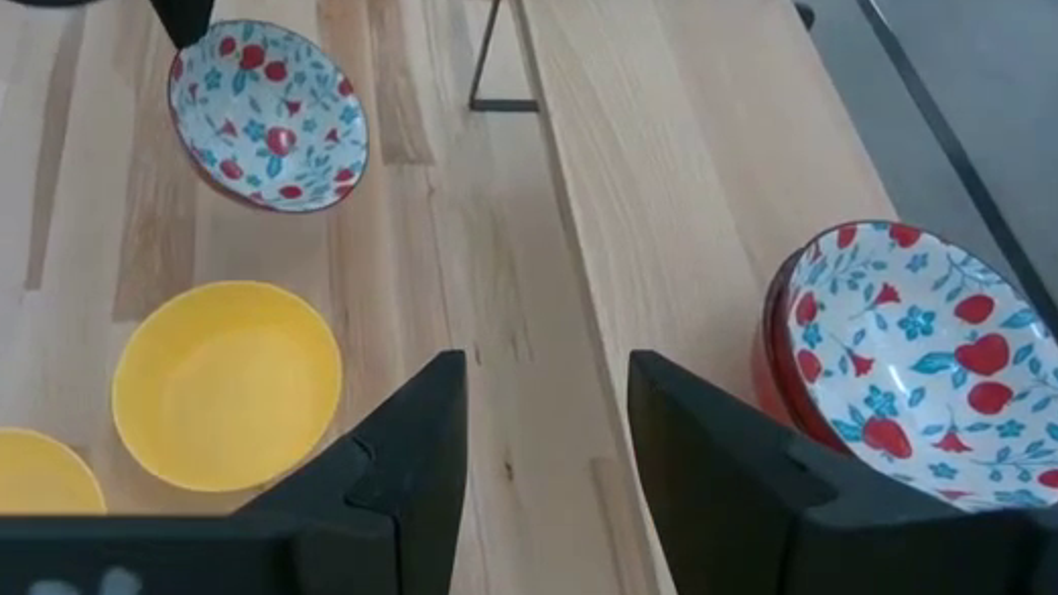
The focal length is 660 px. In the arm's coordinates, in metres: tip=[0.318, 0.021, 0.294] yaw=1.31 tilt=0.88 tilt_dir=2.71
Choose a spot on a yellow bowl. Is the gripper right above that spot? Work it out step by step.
Yellow bowl: pixel (228, 376)
Spot straight below the gripper: (393, 546)
Gap right in the image ≈ -0.106 m
Gap up in the image ≈ 0.093 m
Image right, in the arm's axes = (cos(yaw), sin(yaw)) = (cos(1.31), sin(1.31)) = (0.258, 0.966)
Image up, in the arm's axes = (-sin(yaw), cos(yaw)) = (-0.966, 0.258)
Move = gap right × image right + gap up × image up = -0.106 × (0.258, 0.966) + 0.093 × (-0.966, 0.258) = (-0.117, -0.078) m
Goal = tip + move = (0.318, 0.021) + (-0.117, -0.078) = (0.201, -0.057) m
Length of the move = √((-0.117)² + (-0.078)²) = 0.141 m
Lined up (within 0.02 m)? 0.141 ≥ 0.02, so no
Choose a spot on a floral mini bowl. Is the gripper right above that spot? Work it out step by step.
Floral mini bowl: pixel (933, 368)
Spot straight below the gripper: (393, 546)
Gap right in the image ≈ 0.213 m
Gap up in the image ≈ 0.058 m
Image right, in the arm's axes = (cos(yaw), sin(yaw)) = (cos(1.31), sin(1.31)) = (0.258, 0.966)
Image up, in the arm's axes = (-sin(yaw), cos(yaw)) = (-0.966, 0.258)
Move = gap right × image right + gap up × image up = 0.213 × (0.258, 0.966) + 0.058 × (-0.966, 0.258) = (-0.001, 0.221) m
Goal = tip + move = (0.318, 0.021) + (-0.001, 0.221) = (0.317, 0.242) m
Length of the move = √((-0.001)² + 0.221²) = 0.221 m
Lined up (within 0.02 m)? 0.221 ≥ 0.02, so no
